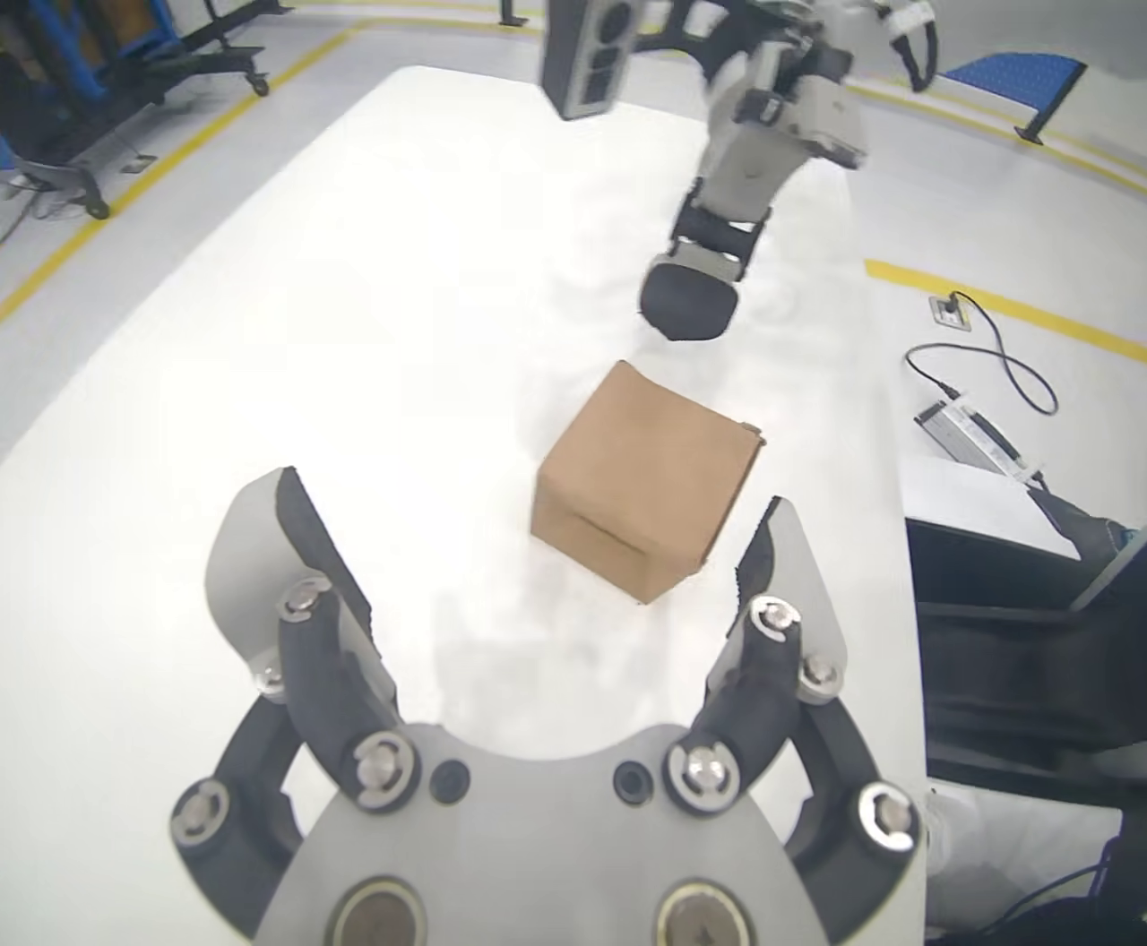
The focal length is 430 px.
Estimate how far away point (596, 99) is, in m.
0.211
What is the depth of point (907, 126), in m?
1.894
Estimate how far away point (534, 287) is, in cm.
36.3
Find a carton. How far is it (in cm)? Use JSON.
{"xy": [646, 485], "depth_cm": 19.5}
